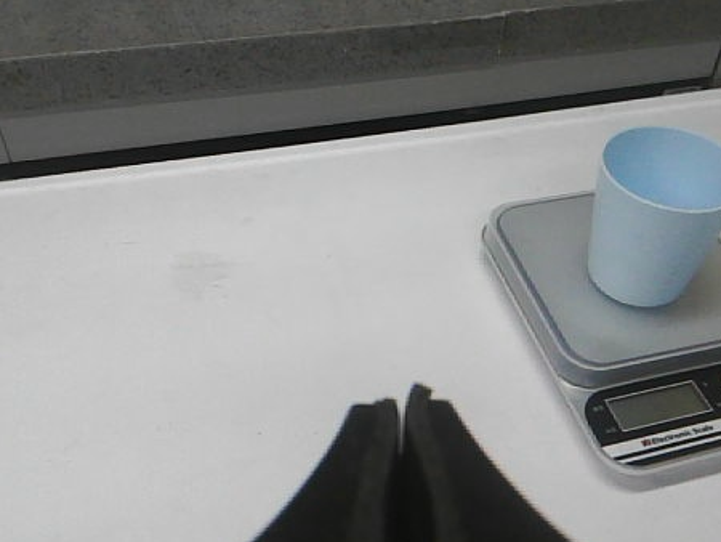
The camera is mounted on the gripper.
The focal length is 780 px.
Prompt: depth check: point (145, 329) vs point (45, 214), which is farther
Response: point (45, 214)

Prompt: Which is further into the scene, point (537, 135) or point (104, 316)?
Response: point (537, 135)

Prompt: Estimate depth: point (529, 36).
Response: 60.8 centimetres

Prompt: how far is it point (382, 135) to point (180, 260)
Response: 20.5 centimetres

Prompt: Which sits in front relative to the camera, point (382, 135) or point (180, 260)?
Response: point (180, 260)

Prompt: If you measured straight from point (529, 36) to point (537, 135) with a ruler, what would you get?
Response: 8.2 centimetres

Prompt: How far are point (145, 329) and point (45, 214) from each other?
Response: 14.2 centimetres

